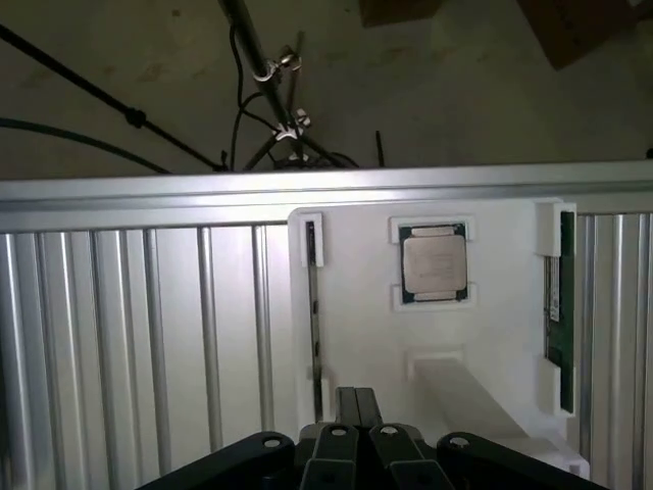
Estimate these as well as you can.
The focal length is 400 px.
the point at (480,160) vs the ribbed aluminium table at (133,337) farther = point at (480,160)
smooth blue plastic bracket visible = No.
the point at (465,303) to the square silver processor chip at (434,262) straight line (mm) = 37
